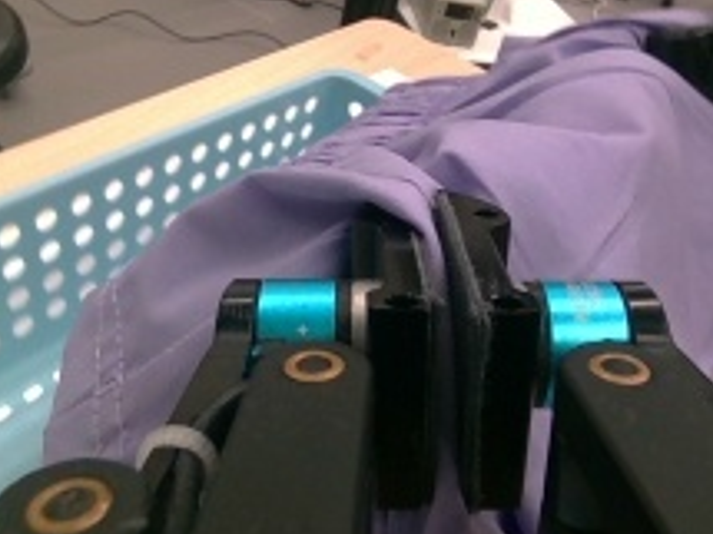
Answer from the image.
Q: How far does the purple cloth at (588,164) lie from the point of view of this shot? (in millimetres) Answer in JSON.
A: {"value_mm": 140}
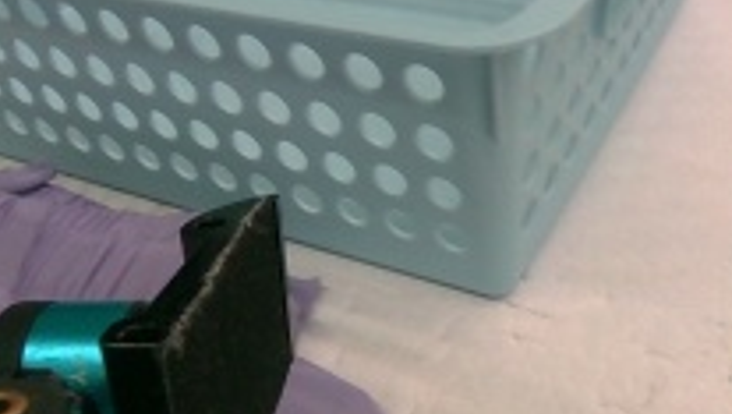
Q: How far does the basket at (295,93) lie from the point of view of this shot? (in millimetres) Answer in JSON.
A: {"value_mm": 189}
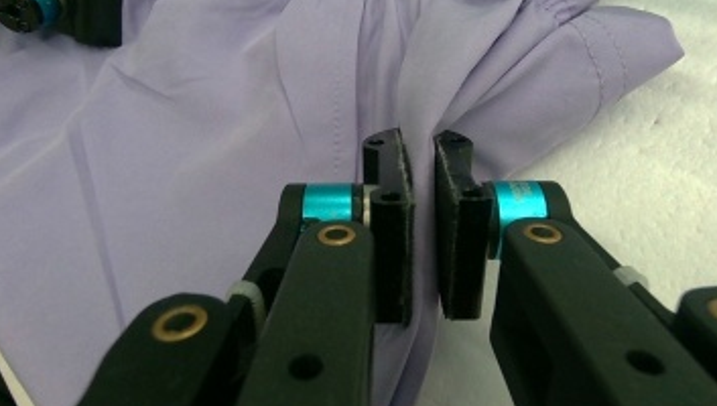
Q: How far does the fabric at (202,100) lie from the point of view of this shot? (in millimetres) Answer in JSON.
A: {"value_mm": 142}
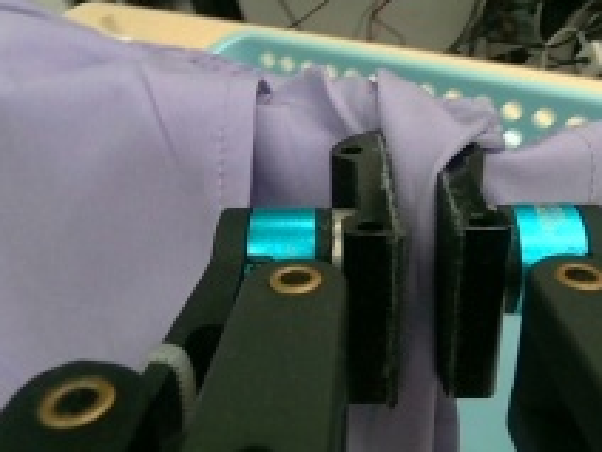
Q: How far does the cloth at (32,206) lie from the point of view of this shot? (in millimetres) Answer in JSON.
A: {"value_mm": 137}
